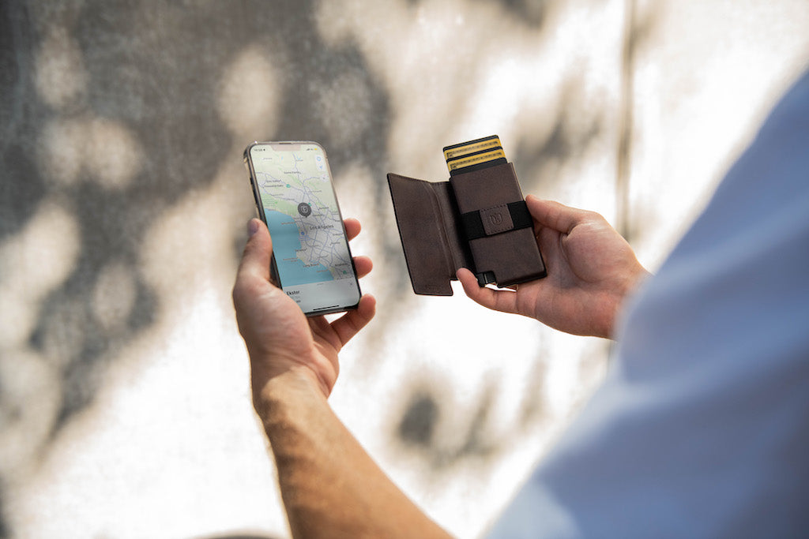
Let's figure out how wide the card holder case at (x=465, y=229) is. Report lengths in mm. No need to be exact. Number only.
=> 124
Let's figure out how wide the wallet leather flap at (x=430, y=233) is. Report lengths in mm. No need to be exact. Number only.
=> 49
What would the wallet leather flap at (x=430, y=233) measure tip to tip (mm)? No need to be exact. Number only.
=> 101
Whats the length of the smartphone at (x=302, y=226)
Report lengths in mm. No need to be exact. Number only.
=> 138
